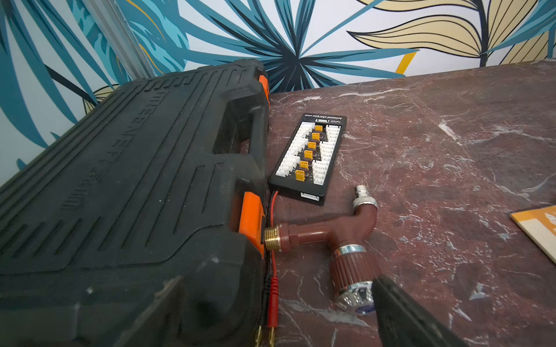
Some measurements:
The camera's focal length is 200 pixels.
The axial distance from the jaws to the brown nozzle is 6.5 cm.
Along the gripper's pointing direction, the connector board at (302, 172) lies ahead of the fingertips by 14.0 cm.
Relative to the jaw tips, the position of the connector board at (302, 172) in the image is higher.
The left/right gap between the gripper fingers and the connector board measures 2.9 cm to the right.
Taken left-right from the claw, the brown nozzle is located 5.7 cm to the right.
